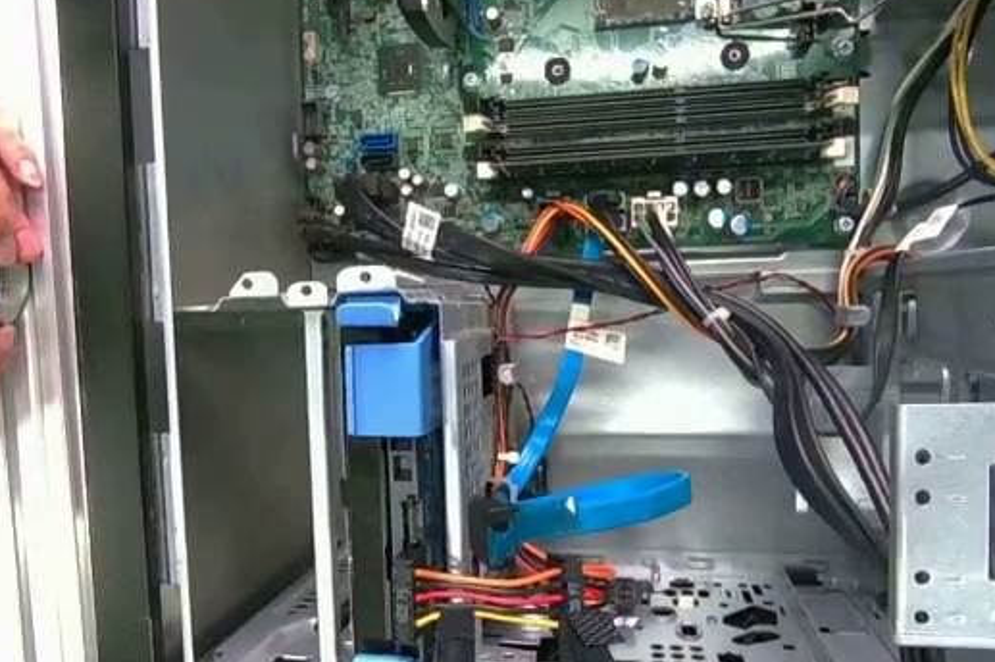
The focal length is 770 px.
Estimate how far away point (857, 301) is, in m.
0.30
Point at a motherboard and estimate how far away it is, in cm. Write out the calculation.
Position in the image: (524, 43)
Opposite edges: (303, 63), (865, 63)
Apparent size = 865 - 303 = 562 px
True size ~ 24.7 cm
Distance = focal length * true size / apparent size = 770 * 24.7 / 562 = 33.8 cm
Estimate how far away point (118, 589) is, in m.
0.22
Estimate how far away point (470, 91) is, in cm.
34.5
